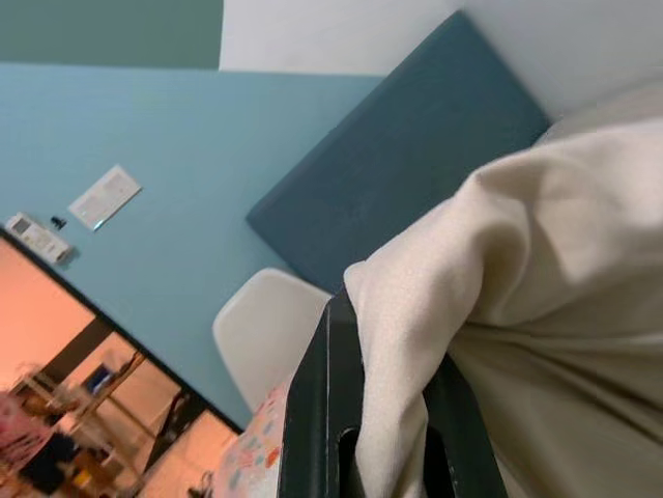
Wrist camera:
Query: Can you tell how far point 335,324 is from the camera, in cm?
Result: It's 7.8 cm away.
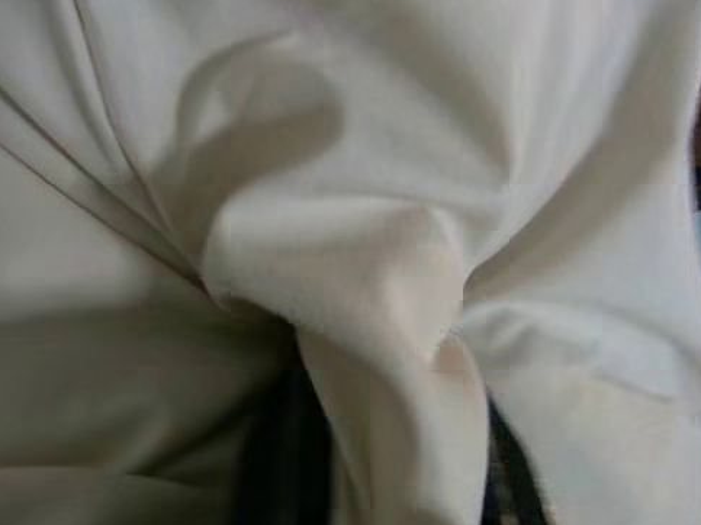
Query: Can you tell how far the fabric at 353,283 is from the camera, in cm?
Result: It's 6.9 cm away.
